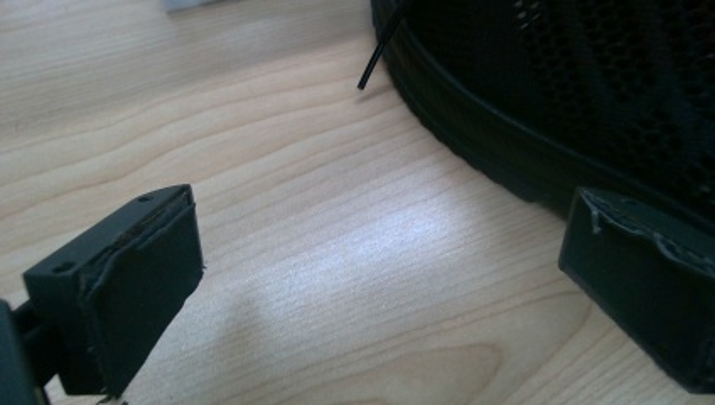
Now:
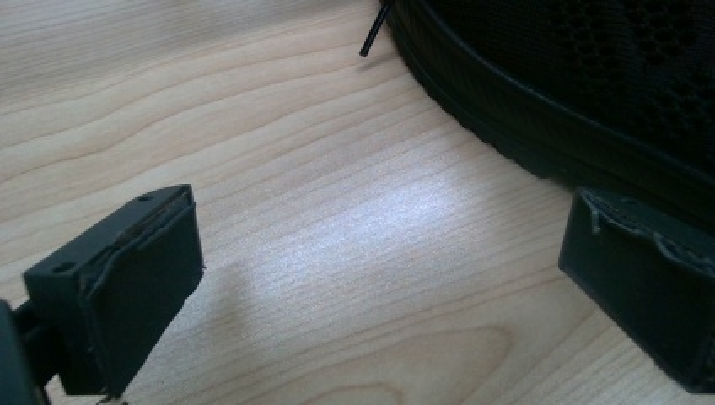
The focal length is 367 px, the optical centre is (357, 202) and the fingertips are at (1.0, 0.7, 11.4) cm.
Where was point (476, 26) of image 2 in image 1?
[463, 63]
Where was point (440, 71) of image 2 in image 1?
[433, 103]
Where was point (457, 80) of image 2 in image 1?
[448, 111]
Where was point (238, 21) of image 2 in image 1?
[244, 57]
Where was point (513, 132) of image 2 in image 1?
[500, 159]
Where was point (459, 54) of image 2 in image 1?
[449, 88]
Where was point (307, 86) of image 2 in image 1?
[309, 117]
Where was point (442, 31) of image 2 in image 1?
[433, 67]
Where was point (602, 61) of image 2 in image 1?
[576, 97]
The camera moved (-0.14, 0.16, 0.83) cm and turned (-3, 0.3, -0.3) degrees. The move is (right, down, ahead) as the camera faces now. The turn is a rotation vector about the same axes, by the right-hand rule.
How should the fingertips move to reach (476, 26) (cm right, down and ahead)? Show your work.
Match in image 1: (463, 63)
Lens distortion: small
Without the rotation = (463, 63) rotated by (3, -0.3, 0.3) degrees = (464, 41)
Shift in y = 41 - 26 = 15 px
Pixels from centre = 41 - 202 = -161 px
Depth = (focal length * move down - pixels from centre * move ahead) / shift = (367 * 0.16 - (-161) * 0.83) / 15 = (58.72 - (-133.63)) / 15 = 192.35 / 15 = 12.8 cm
Right of the camera = (x - centre x) * depth / focal length = (476 - 357) * 12.8 / 367 = 4.2 cm
Down from the camera = (y - centre y) * depth / focal length = (26 - 202) * 12.8 / 367 = -6.1 cm
From the fingertips = (right, down, depth) - fingertips = (4.2, -6.1, 12.8) - (1.0, 0.7, 11.4) = (3.2, -6.8, 1.4) cm
Between the fingers? no
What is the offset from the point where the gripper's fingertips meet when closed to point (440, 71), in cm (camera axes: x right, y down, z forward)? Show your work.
Match in image 1: (433, 103)
Lens distortion: small
Without the rotation = (433, 103) rotated by (3, -0.3, 0.3) degrees = (433, 83)
Shift in y = 83 - 71 = 12 px
Pixels from centre = 83 - 202 = -119 px
Depth = (focal length * move down - pixels from centre * move ahead) / shift = (367 * 0.16 - (-119) * 0.83) / 12 = (58.72 - (-98.77)) / 12 = 157.49 / 12 = 13.1 cm
Right of the camera = (x - centre x) * depth / focal length = (440 - 357) * 13.1 / 367 = 3.0 cm
Down from the camera = (y - centre y) * depth / focal length = (71 - 202) * 13.1 / 367 = -4.7 cm
From the fingertips = (right, down, depth) - fingertips = (3.0, -4.7, 13.1) - (1.0, 0.7, 11.4) = (2.0, -5.4, 1.7) cm
Between the fingers? no
